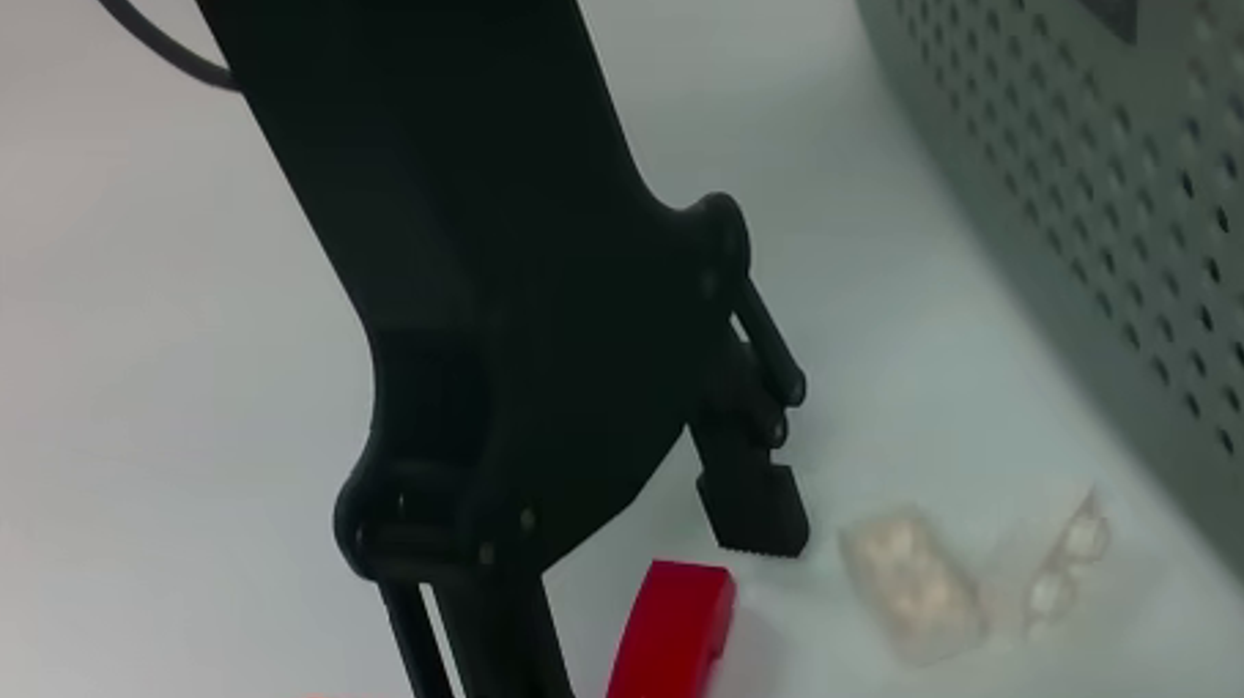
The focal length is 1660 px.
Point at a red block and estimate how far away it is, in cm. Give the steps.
Pixel: (667, 677)
Edges: (615, 665), (706, 693)
Apparent size = √((706 - 615)² + (693 - 665)²) = 95 px
Physical size ≈ 1.7 cm
Distance from the camera = focal length · physical size / apparent size = 1660 · 1.7 / 95 = 29.7 cm
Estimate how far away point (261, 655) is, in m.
0.334
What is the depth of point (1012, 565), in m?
0.317
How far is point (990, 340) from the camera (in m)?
0.362
